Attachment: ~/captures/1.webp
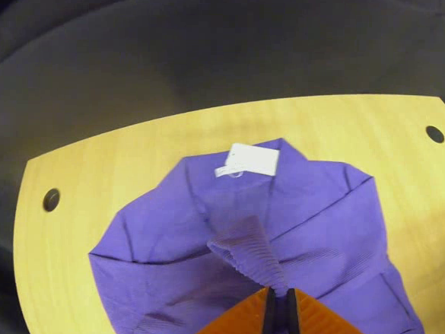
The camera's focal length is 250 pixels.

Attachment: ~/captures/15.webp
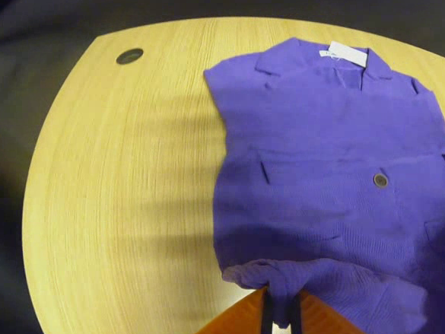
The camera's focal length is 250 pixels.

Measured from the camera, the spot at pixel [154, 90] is 408 mm away.
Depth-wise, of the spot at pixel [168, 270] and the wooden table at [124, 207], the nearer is the spot at pixel [168, 270].
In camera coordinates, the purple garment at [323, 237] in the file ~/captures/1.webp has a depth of 267 mm.
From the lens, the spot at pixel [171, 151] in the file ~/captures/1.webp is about 424 mm away.
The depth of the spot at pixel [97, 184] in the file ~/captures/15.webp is 332 mm.
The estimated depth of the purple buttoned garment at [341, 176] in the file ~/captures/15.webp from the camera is 296 mm.
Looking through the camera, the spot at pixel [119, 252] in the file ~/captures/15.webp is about 283 mm away.
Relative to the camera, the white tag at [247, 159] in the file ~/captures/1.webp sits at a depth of 367 mm.
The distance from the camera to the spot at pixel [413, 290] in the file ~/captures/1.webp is 212 mm.
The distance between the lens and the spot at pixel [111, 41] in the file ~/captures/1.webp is 304 mm.
